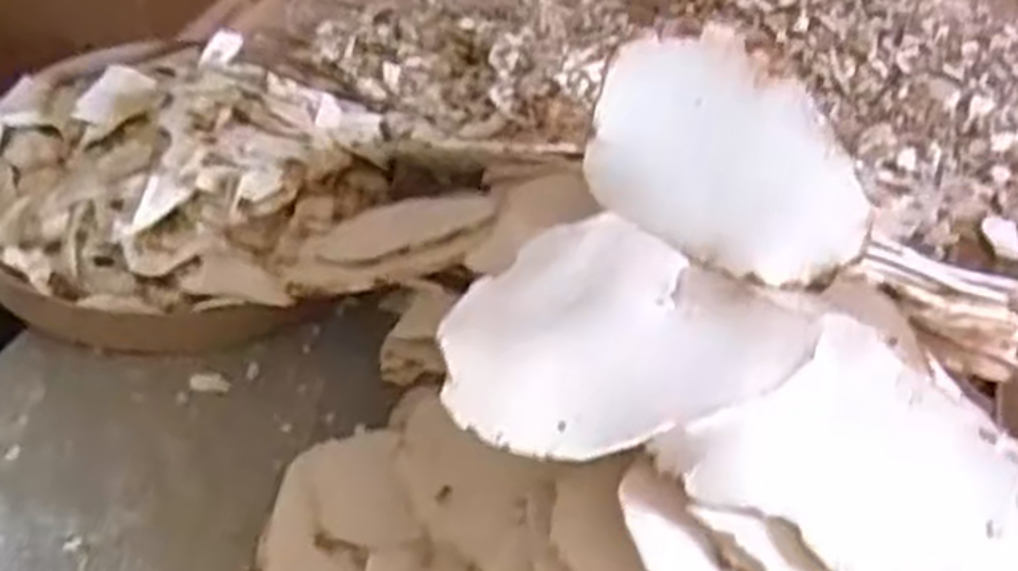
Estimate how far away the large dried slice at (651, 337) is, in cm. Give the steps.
Edge pixels: (457, 424), (767, 296)
Actual size ≈ 16.9 cm
Size in the image = √((767 − 457)² + (424 − 296)²) = 335 px
Focal length ≈ 1090 px
Distance from the camera = focal length × actual size ÷ size in the image = 1090 × 16.9 ÷ 335 = 55.0 cm
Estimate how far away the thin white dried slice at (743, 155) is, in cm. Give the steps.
Edge pixels: (583, 168), (855, 168)
Actual size ≈ 14.8 cm
Size in the image = 855 − 583 = 272 px
Distance from the camera = focal length × actual size ÷ size in the image = 1090 × 14.8 ÷ 272 = 59.3 cm
